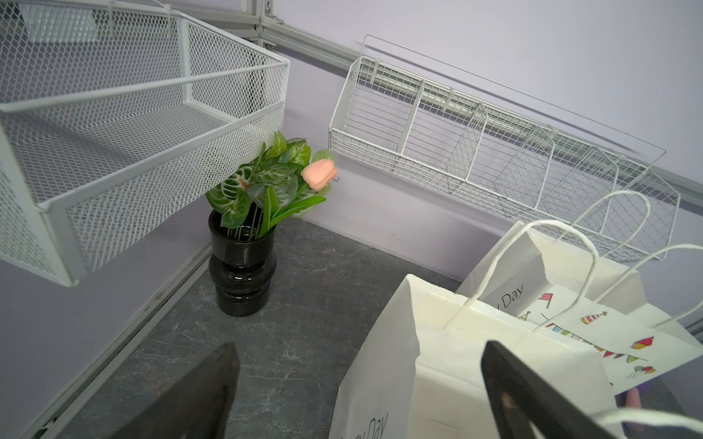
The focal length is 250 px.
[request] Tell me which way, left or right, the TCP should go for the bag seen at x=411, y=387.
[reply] right
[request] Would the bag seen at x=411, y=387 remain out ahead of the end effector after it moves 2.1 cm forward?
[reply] Yep.
